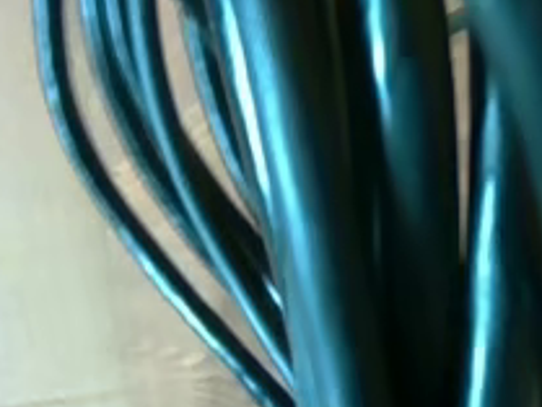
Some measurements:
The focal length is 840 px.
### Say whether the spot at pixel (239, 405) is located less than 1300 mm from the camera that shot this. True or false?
true

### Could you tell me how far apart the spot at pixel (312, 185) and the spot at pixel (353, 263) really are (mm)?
7 mm

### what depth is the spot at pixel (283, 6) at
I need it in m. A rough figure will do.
0.07 m

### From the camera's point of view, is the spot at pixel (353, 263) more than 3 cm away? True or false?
true

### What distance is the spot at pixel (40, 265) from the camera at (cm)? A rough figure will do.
93 cm

